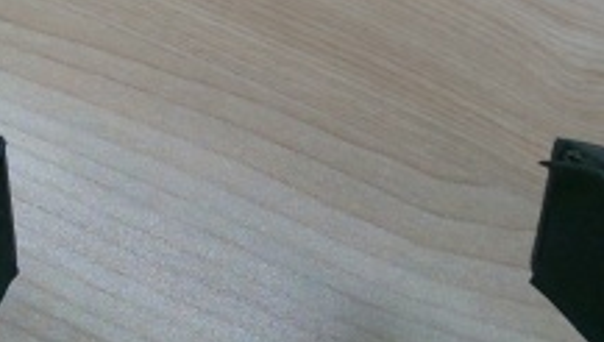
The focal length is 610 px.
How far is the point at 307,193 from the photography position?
15.0 centimetres

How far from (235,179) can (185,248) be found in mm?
21

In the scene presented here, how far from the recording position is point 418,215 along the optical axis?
0.153 m

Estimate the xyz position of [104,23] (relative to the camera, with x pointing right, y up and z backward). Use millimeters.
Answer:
(-55, 41, -160)

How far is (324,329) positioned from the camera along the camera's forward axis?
13.7cm

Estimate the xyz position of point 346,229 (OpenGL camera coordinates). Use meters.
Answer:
(0.010, -0.014, -0.148)

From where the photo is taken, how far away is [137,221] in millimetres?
139

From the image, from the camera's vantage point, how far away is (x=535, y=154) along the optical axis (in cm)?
16.6

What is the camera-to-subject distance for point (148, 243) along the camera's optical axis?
13.7cm

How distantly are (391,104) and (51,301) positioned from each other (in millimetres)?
98

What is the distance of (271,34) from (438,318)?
84 millimetres

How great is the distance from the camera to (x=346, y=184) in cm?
15.3

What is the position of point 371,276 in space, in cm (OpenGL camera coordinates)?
(1.5, -2.4, -14.4)

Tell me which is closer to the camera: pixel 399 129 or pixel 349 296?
pixel 349 296

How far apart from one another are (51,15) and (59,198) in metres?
0.055

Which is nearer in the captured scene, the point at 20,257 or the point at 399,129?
the point at 20,257

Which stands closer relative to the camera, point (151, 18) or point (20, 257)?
point (20, 257)

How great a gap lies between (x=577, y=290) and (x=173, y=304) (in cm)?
7.9

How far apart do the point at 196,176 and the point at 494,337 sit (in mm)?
76

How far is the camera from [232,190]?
147 millimetres

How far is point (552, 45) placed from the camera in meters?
0.183
